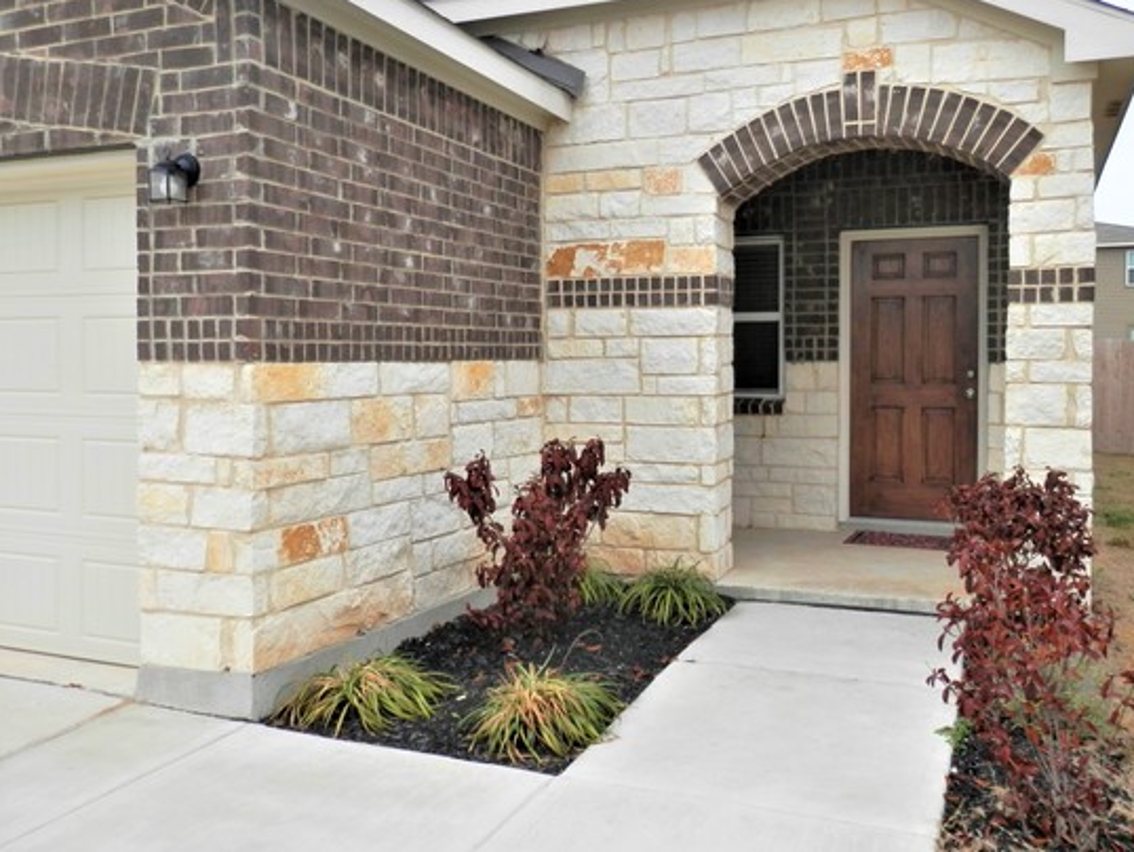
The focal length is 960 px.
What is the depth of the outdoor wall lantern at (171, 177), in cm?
388.3
